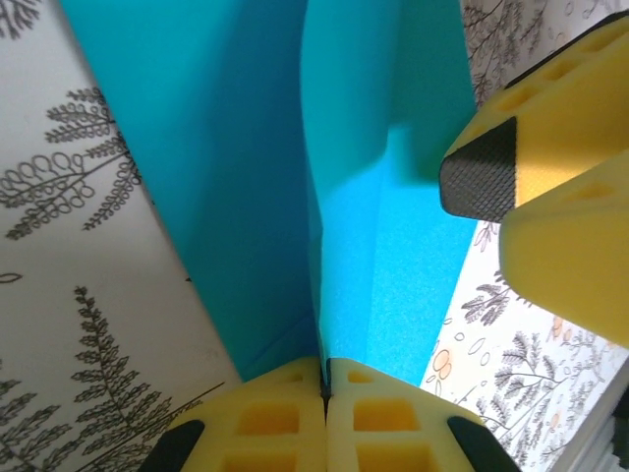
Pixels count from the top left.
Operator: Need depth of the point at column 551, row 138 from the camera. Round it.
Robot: About 4in.
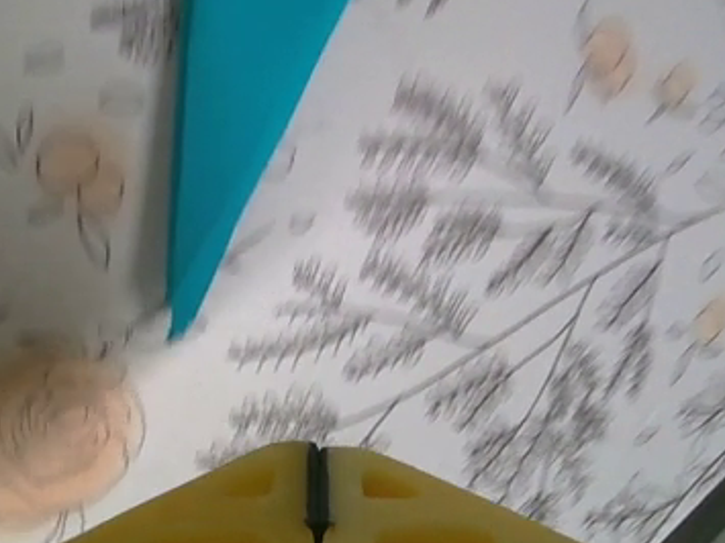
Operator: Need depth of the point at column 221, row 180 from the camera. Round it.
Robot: About 5in.
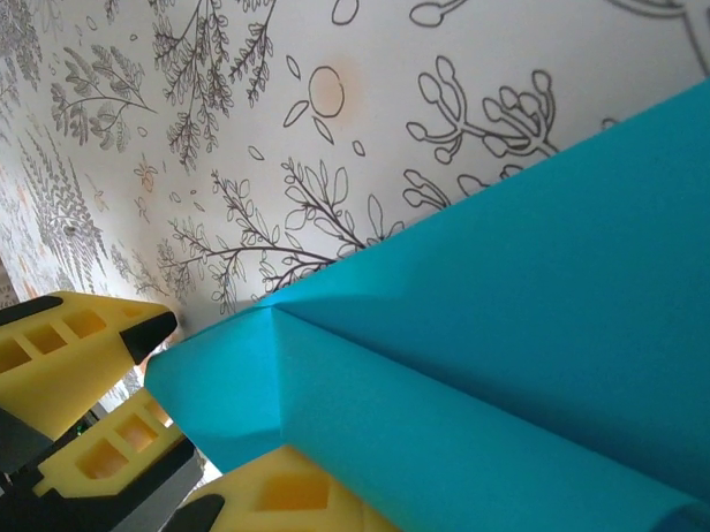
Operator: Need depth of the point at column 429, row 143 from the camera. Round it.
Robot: About 3in.
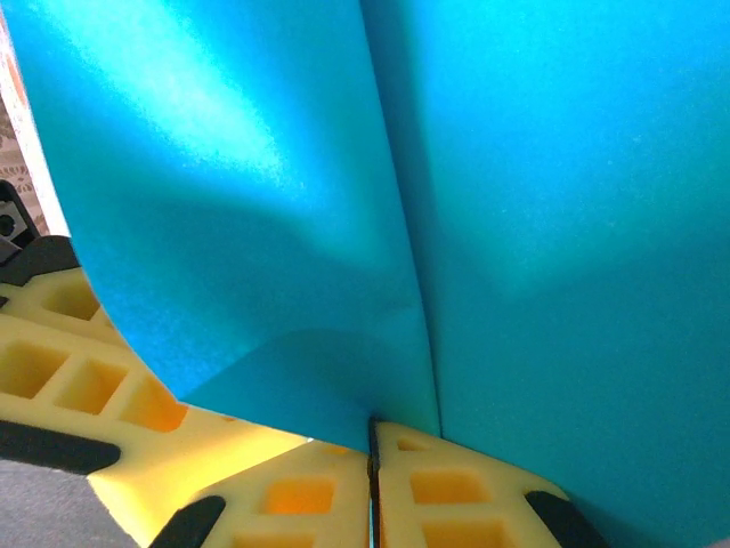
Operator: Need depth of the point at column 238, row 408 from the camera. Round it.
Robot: About 3in.
